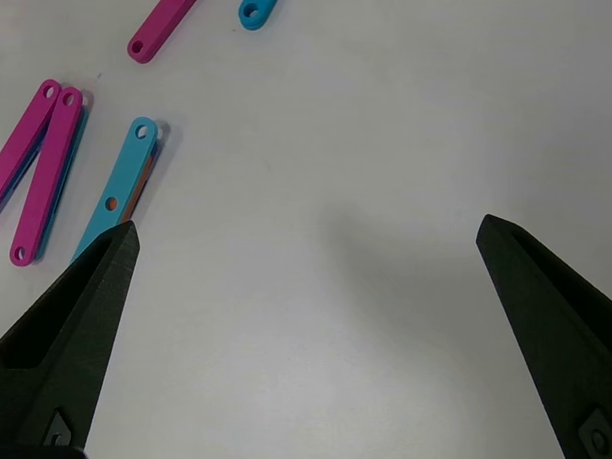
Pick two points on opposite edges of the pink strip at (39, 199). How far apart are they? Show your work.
Real size: about 12.8 cm
Endpoints: (19, 265), (74, 88)
Size in pixels = sqrt((74 - 19)^2 + (265 - 88)^2) = 185 px
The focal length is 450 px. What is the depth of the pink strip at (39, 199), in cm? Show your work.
Distance = focal length * real size / size in pixels = 450 * 12.8 / 185 = 31.1 cm
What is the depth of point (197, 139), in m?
0.285
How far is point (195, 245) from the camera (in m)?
0.275
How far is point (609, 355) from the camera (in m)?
0.075
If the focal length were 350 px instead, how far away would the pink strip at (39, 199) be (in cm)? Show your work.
Distance = focal length * real size / size in pixels = 350 * 12.8 / 185 = 24.2 cm
